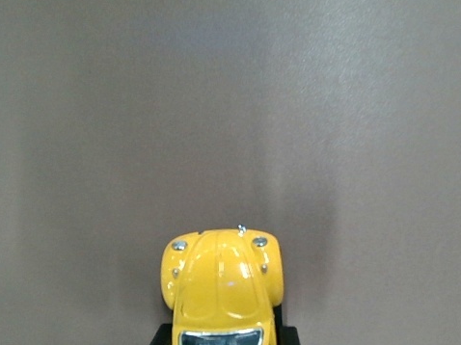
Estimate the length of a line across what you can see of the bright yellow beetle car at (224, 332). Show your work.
Physical span ≈ 3.5 cm
Edge pixels: (173, 334), (275, 332)
Span in the image = √((275 - 173)² + (334 - 332)²) = 102 px
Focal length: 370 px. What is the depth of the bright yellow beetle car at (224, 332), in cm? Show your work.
Distance = focal length · physical span / span in the image = 370 · 3.5 / 102 = 12.7 cm
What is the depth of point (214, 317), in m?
0.126
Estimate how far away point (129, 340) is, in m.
0.165
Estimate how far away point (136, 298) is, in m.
0.165
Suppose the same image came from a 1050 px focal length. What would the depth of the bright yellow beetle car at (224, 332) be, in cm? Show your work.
Distance = focal length · physical span / span in the image = 1050 · 3.5 / 102 = 36.0 cm
